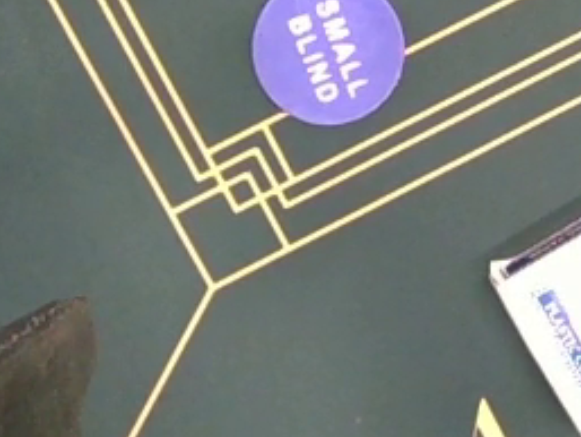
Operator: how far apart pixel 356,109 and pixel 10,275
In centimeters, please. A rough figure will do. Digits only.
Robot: 12
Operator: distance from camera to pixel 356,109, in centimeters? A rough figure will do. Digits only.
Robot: 31
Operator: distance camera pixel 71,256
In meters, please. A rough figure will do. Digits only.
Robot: 0.32
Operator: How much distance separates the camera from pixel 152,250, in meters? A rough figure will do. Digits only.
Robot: 0.32
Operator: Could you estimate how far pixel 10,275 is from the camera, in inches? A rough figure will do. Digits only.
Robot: 13
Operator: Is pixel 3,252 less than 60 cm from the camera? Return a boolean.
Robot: true
